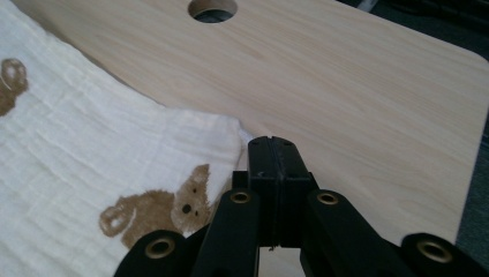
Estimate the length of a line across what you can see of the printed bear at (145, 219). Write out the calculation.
Real size ~ 6.1 cm
Edges: (107, 235), (205, 195)
Size in the image = sqrt((205 - 107)**2 + (235 - 195)**2) = 106 px
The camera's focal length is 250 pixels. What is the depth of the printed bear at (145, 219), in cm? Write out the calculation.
Distance = focal length * real size / size in the image = 250 * 6.1 / 106 = 14.4 cm
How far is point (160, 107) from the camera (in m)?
0.19
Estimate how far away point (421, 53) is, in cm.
22.2
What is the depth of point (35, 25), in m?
0.24
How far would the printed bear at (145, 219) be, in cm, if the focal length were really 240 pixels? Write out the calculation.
Distance = focal length * real size / size in the image = 240 * 6.1 / 106 = 13.8 cm
